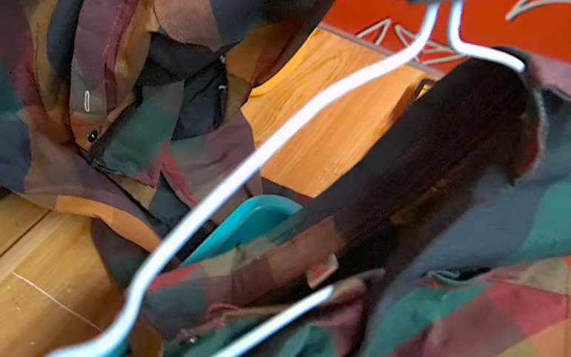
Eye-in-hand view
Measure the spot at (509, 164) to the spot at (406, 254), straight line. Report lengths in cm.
Roughly 6.6 cm.
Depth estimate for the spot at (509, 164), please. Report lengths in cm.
Roughly 25.4 cm.
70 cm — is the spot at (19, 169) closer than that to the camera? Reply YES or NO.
YES.
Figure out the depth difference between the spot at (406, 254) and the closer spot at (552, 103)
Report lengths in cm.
Roughly 5.3 cm.
